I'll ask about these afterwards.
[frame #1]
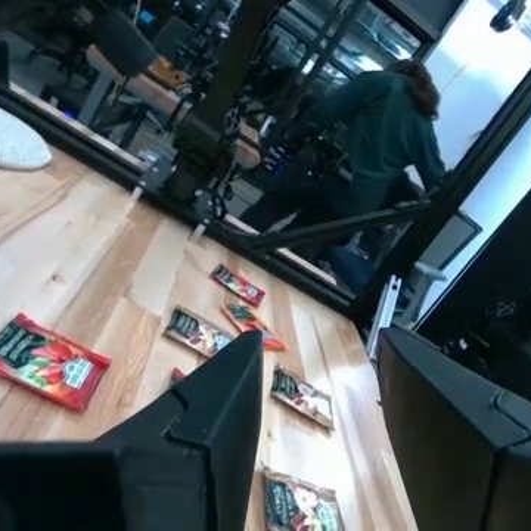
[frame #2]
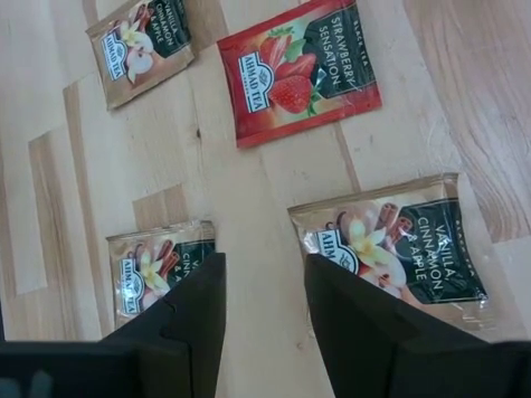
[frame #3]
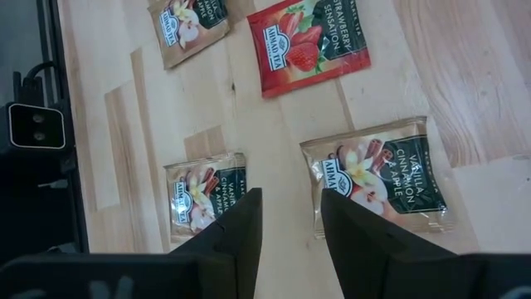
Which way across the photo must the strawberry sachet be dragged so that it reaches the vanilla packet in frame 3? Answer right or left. left
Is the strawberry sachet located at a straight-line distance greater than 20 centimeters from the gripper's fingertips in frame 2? nope
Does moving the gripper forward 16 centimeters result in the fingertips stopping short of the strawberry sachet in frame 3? nope
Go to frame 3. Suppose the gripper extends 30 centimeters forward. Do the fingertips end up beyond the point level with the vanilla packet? yep
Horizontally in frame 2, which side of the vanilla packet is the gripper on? right
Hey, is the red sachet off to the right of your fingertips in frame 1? nope
